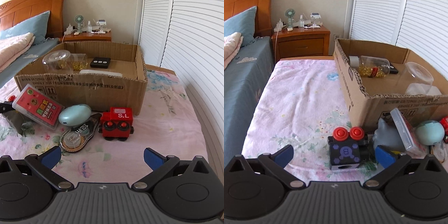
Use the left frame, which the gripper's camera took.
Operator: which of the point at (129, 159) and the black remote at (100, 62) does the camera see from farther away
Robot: The black remote at (100, 62)
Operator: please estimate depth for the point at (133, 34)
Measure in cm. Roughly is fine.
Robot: Approx. 131 centimeters
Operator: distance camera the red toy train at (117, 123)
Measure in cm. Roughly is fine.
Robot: Approx. 19 centimeters
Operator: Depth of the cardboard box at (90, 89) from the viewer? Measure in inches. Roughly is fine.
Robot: Approx. 8 inches
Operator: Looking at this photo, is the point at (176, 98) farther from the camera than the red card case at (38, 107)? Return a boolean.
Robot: True
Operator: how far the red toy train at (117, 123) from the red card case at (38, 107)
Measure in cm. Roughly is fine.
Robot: Approx. 13 centimeters
